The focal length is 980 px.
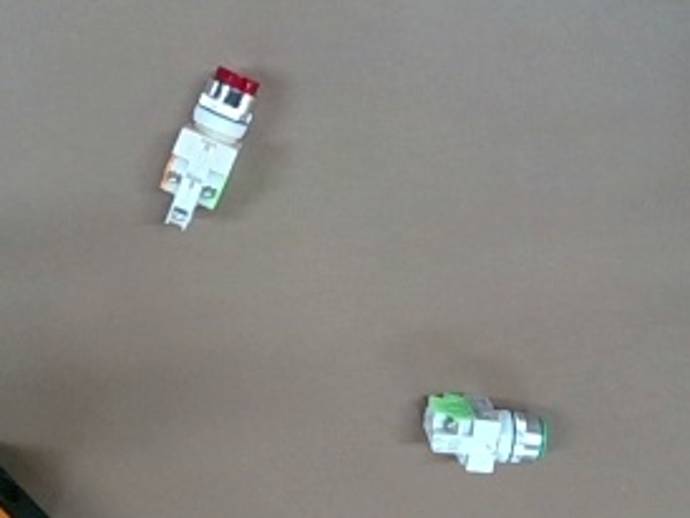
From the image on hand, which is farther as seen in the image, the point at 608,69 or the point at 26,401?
the point at 26,401

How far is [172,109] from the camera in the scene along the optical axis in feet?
1.659

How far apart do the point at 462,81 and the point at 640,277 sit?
0.146 metres

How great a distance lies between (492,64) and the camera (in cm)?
50.6

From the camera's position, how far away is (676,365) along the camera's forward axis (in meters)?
0.551

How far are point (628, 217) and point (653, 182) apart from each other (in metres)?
0.023

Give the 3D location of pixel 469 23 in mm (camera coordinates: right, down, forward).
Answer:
(64, -121, 501)

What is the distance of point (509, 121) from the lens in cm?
51.4

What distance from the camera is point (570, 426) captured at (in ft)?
1.828

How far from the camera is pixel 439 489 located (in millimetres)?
564

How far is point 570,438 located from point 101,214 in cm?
28.9

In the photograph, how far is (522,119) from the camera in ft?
1.686

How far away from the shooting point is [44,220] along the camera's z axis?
0.518 meters

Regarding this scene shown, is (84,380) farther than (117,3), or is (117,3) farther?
(84,380)

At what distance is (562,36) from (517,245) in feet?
0.368

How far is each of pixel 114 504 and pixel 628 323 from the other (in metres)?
0.308

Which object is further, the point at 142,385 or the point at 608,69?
the point at 142,385

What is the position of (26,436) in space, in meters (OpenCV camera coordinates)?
(-0.181, 0.100, 0.548)

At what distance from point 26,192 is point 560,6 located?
0.295 m

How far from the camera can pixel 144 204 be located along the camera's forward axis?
518mm

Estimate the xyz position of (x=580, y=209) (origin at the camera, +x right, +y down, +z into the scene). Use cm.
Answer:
(12.6, -2.7, 52.7)
